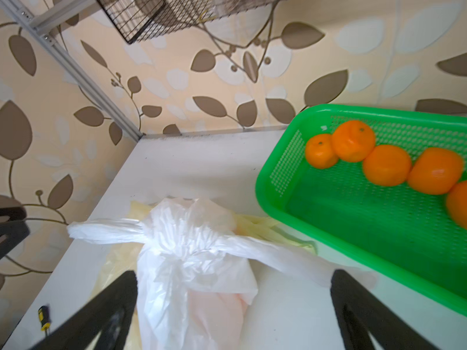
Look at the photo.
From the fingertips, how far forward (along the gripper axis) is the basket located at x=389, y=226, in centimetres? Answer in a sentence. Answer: For the fingertips to be even with the basket located at x=389, y=226, the arm must advance 20.3 cm.
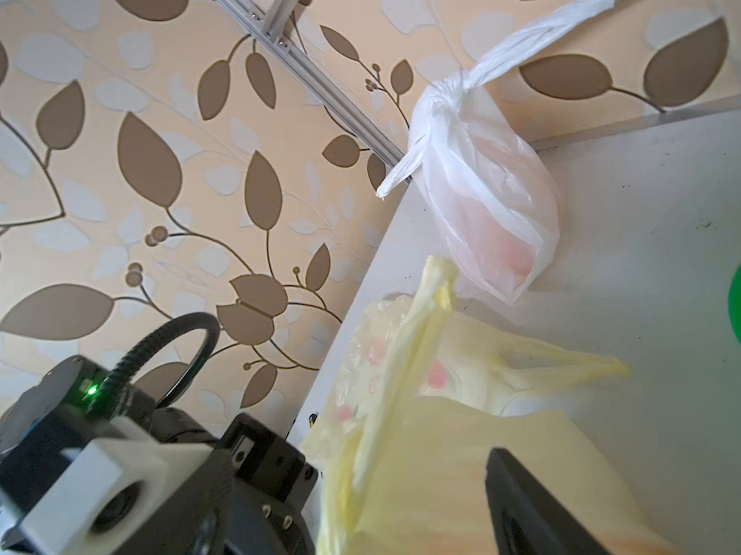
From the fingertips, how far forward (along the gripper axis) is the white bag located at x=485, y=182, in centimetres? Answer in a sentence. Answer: For the fingertips to be even with the white bag located at x=485, y=182, the arm must advance 31.7 cm.
